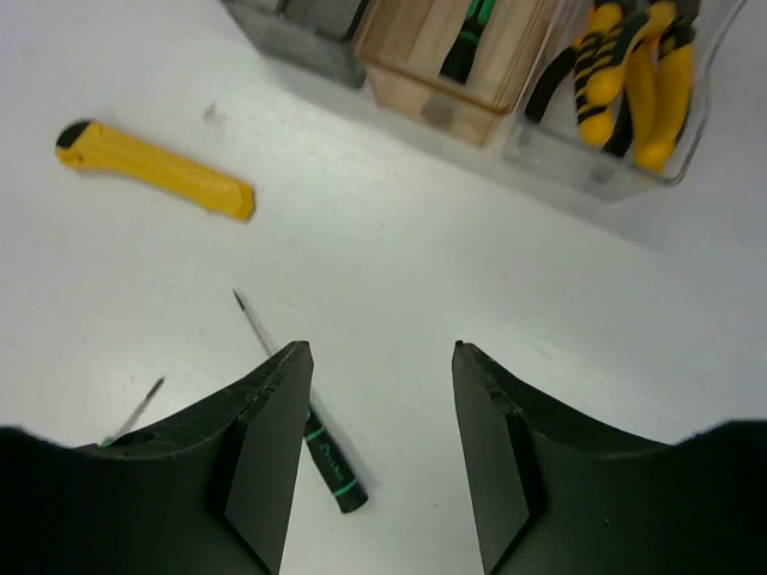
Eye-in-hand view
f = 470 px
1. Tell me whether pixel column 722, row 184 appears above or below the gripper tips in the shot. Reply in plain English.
Pixel column 722, row 184 appears above the gripper tips in the shot.
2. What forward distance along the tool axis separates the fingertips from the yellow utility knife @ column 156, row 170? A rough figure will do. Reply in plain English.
The fingertips would draw level with the yellow utility knife @ column 156, row 170 after a forward move of 6 inches.
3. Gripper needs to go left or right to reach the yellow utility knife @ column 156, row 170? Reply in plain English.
From the hand's current position, the yellow utility knife @ column 156, row 170 is to the left.
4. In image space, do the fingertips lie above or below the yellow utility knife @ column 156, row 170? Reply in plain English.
In the picture, the fingertips are below the yellow utility knife @ column 156, row 170.
